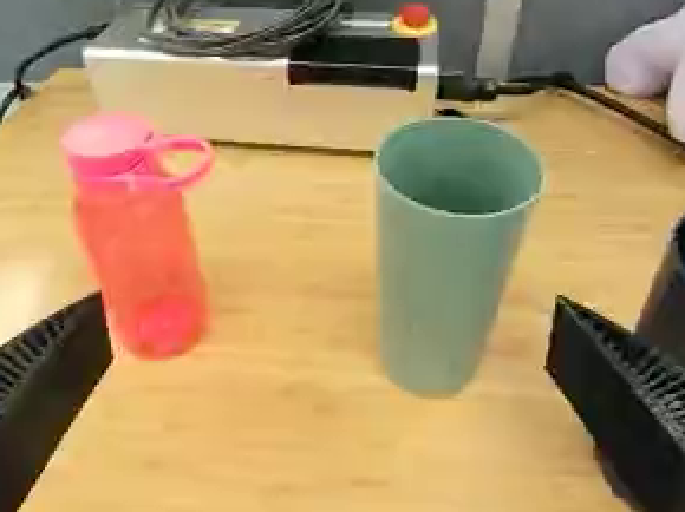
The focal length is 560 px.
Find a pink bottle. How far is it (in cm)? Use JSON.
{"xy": [128, 199], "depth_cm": 29.4}
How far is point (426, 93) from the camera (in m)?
0.503
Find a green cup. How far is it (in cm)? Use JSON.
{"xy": [459, 180], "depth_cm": 33.6}
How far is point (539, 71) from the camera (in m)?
0.700
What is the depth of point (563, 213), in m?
0.490
